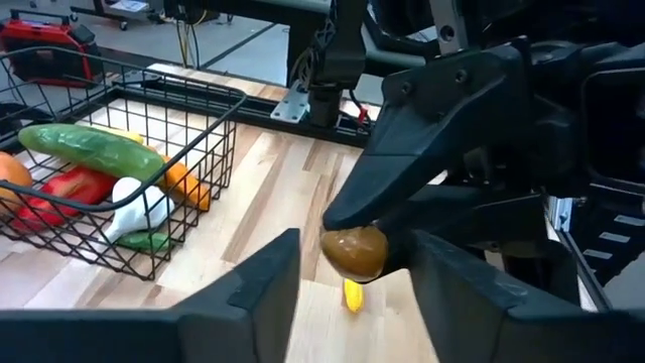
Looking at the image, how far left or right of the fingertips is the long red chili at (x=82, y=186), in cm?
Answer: left 27.5cm
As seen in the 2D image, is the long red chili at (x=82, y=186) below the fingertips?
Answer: no
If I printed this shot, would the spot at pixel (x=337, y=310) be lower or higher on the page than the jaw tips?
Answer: lower
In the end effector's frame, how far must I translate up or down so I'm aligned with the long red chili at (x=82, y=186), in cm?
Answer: down 6.6cm
